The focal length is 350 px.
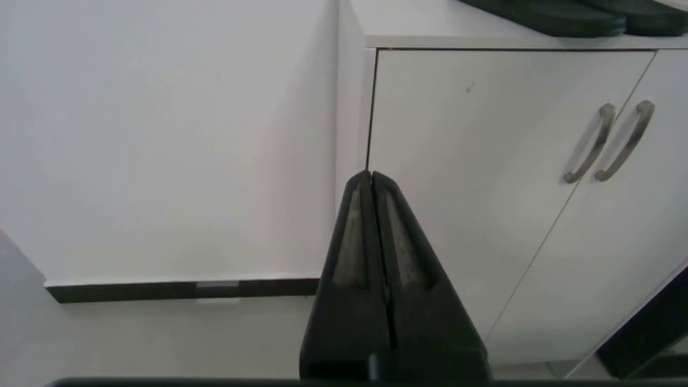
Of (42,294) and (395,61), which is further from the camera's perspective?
(42,294)

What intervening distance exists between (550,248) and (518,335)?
21.0 cm

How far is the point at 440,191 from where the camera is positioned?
0.328 meters

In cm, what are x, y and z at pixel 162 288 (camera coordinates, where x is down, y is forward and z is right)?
(16.6, 64.2, -33.2)

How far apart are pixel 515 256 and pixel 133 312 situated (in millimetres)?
612

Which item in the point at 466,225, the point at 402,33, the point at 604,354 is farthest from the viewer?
the point at 604,354

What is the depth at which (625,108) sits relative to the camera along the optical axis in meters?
0.285

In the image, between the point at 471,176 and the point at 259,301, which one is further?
the point at 259,301

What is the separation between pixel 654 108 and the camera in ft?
0.919

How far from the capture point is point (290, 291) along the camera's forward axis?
64.2cm

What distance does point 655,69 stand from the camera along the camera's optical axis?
0.871 feet

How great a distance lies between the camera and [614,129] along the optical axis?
0.985 ft

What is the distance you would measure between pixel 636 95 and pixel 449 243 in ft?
0.669

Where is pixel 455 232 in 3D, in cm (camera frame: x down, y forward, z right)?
(3.6, 36.7, 11.7)

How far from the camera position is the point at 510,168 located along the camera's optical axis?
317mm

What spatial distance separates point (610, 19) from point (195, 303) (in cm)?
66.3

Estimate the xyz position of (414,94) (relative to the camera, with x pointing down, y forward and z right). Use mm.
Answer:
(-78, 263, 53)

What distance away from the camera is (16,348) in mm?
558

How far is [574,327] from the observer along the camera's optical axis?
0.536 metres

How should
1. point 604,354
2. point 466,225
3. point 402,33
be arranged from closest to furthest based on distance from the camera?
point 402,33
point 466,225
point 604,354

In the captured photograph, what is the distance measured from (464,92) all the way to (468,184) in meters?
0.093

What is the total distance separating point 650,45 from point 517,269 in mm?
258

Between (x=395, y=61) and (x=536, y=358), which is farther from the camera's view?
(x=536, y=358)
